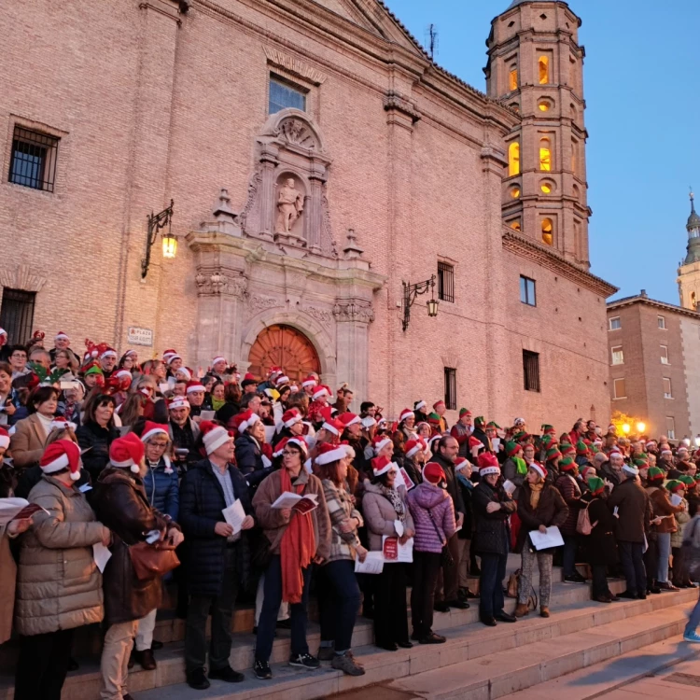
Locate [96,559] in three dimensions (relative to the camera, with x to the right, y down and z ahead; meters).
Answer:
(-1.71, 1.42, 4.65)

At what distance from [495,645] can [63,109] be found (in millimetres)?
12765

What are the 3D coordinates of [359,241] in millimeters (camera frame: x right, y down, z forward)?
(274, -3042, 19219)

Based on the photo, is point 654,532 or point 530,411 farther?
point 530,411

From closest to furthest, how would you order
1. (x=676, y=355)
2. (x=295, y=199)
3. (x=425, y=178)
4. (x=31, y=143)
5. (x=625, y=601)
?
1. (x=625, y=601)
2. (x=31, y=143)
3. (x=295, y=199)
4. (x=425, y=178)
5. (x=676, y=355)

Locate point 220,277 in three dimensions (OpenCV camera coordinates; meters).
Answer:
(-2.90, -1.62, 15.41)

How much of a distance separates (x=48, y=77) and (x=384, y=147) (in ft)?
31.9

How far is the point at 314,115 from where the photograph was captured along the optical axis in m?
18.9

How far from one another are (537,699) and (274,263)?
12232 millimetres

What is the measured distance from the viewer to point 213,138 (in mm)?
16469

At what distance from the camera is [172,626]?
6.07 meters

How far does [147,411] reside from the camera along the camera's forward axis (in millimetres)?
7293

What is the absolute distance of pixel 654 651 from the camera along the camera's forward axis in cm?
899

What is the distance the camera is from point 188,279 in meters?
15.5

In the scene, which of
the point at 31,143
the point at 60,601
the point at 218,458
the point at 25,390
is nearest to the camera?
the point at 60,601

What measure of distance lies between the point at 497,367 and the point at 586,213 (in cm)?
1816

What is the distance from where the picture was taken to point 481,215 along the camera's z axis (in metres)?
23.4

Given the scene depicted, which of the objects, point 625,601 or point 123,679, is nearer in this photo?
point 123,679

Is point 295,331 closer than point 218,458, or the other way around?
point 218,458

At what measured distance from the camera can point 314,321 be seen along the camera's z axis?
17.7 metres

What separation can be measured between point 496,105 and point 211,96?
11.6 metres

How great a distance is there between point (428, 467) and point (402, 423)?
3428 millimetres

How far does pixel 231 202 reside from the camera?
1647 centimetres
